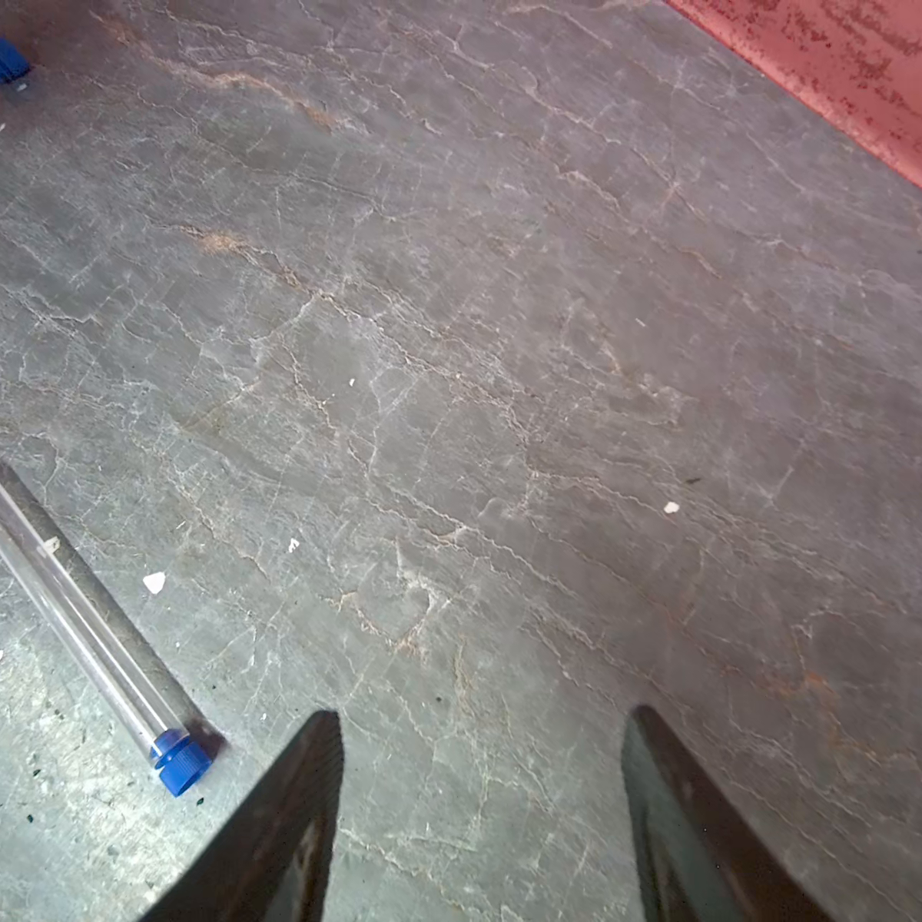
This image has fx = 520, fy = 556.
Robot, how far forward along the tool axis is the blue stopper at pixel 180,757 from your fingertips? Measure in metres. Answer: The blue stopper at pixel 180,757 is 0.065 metres ahead.
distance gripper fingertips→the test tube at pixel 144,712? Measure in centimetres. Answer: Estimated at 18.6 centimetres.
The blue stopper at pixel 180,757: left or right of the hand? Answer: Should be left.
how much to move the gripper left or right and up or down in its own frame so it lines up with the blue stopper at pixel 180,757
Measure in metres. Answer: Shift 0.114 metres to the left and 0.095 metres down.
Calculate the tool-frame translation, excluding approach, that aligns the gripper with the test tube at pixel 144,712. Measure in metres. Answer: The in-plane displacement from the gripper axis to the test tube at pixel 144,712 amounts to 0.138 metres to the left and 0.095 metres down.
